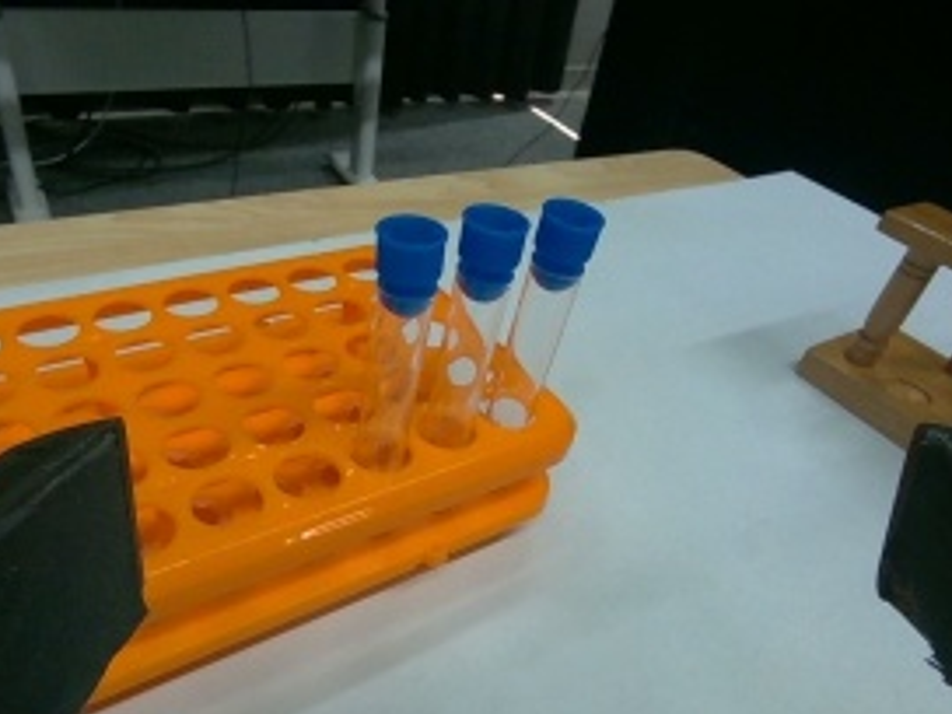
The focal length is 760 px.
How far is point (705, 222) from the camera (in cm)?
48.9
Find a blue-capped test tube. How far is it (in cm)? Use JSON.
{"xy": [407, 236], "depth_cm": 17.5}
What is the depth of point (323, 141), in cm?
207.9
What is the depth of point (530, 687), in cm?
21.9
